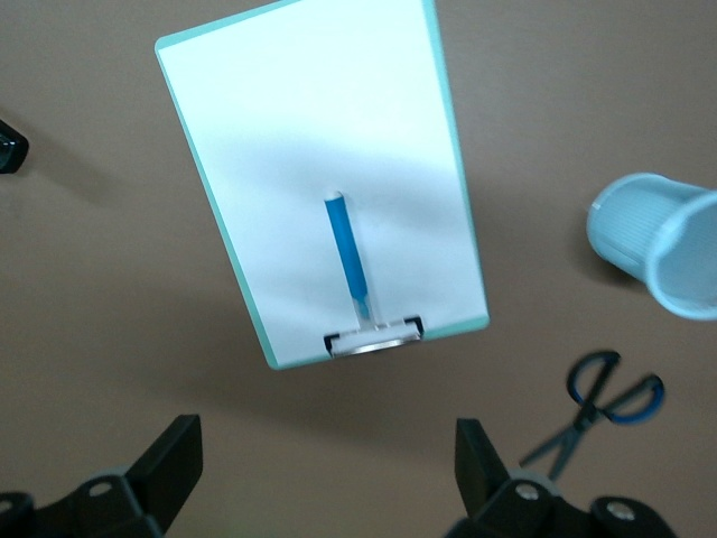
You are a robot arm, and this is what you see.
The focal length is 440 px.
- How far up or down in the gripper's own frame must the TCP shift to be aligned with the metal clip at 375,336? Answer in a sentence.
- It's 0.033 m down in the gripper's frame.
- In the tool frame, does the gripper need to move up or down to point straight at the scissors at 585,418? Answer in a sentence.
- Go down.
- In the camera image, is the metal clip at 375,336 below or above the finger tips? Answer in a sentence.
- In the camera image, the metal clip at 375,336 is above the finger tips.
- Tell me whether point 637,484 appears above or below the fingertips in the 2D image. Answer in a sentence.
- In the 2D image, point 637,484 is below the fingertips.
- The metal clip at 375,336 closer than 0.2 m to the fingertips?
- no
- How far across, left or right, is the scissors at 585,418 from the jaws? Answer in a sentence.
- My estimate is 0.241 m right.
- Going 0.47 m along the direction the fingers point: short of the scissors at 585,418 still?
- no
